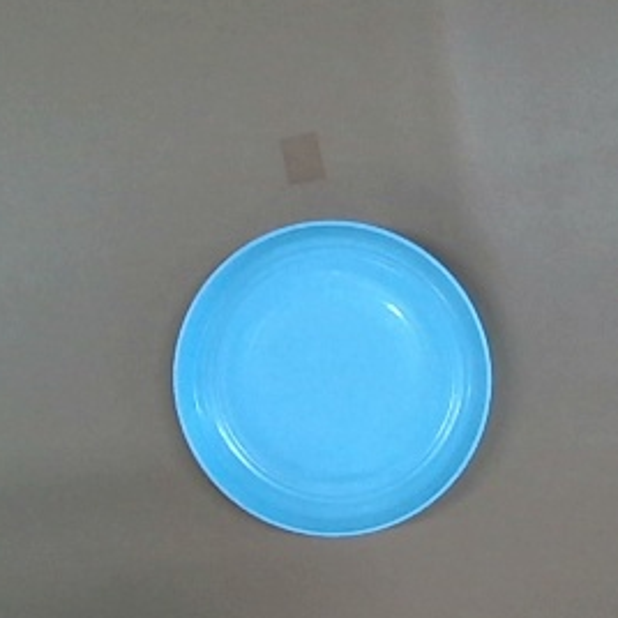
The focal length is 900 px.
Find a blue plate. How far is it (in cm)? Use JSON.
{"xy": [330, 358], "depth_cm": 57.2}
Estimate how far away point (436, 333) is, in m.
0.567
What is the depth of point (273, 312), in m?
0.568
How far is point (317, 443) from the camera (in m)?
0.578
